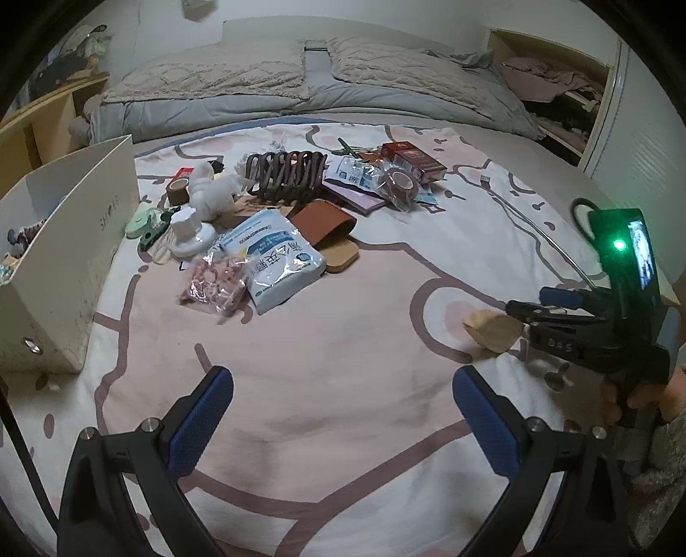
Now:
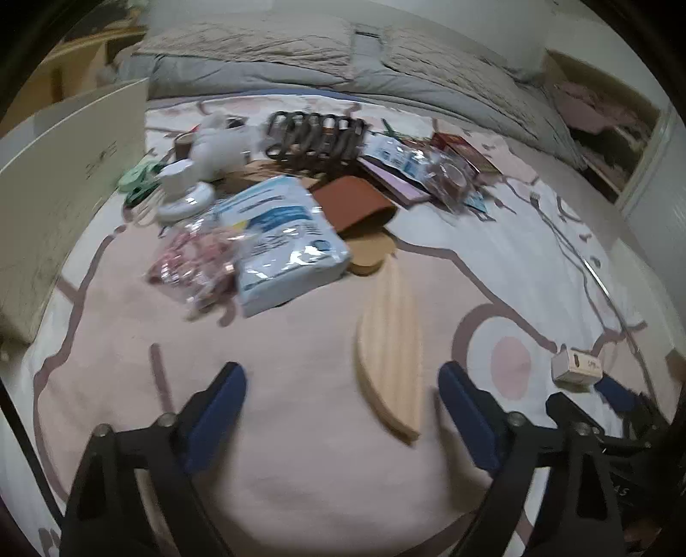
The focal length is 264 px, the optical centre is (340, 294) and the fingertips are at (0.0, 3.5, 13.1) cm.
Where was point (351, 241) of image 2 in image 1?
[324, 250]
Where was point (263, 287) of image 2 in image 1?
[268, 292]
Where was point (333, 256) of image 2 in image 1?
[312, 263]
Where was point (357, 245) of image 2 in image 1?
[329, 252]
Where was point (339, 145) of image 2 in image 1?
[305, 176]
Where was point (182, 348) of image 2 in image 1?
[219, 343]
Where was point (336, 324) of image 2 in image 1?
[324, 310]
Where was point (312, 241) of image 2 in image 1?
[296, 255]
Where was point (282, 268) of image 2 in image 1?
[278, 277]
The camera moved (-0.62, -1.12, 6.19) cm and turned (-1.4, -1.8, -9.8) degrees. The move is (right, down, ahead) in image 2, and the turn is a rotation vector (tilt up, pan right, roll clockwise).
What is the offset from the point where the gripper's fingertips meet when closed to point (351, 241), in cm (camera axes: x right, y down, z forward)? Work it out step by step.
In image 1: (324, 250)
Lens distortion: small
Without the rotation = (324, 250) rotated by (1.4, 1.8, 9.8) degrees = (341, 242)
Parallax in x = 341 − 351 = -10 px
Pixels from centre = 341 − 340 = 1 px
Depth = (focal length × move right − pixels from centre × move ahead) / parallax = (264 × (-0.62) − 1 × 6.19) / (-10) = (-163.68 − 6.19) / (-10) = -169.87 / (-10) = 17.0 cm
Right of the camera = (x − centre x) × depth / focal length = (351 − 340) × 17.0 / 264 = 0.7 cm
Down from the camera = (y − centre y) × depth / focal length = (241 − 294) × 17.0 / 264 = -3.4 cm
Offset = (right, down, depth) − fingertips = (0.7, -3.4, 17.0) − (0.0, 3.5, 13.1) = (0.7, -6.9, 3.9) cm
If I closed now, would that point be between the fingertips? no
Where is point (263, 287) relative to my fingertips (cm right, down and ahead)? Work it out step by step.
In image 1: (268, 292)
Lens distortion: too large to triangulate
Depth by eye ≈ 13.4 cm
Right of the camera = (x − centre x) × depth / focal length = (263 − 340) × 13.4 / 264 = -3.9 cm
Down from the camera = (y − centre y) × depth / focal length = (287 − 294) × 13.4 / 264 = -0.4 cm
Offset = (right, down, depth) − fingertips = (-3.9, -0.4, 13.4) − (0.0, 3.5, 13.1) = (-3.9, -3.9, 0.3) cm
If I closed now, would that point be between the fingertips? no
